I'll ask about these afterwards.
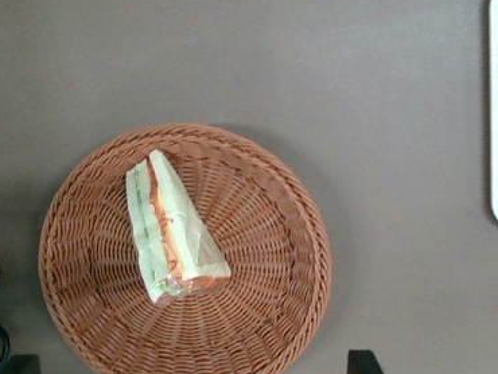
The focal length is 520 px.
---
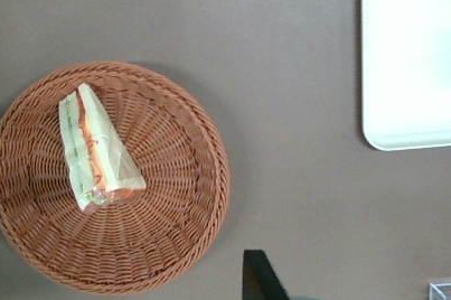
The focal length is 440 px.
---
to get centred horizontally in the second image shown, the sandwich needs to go right.
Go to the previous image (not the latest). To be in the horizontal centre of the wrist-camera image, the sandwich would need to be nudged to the right.
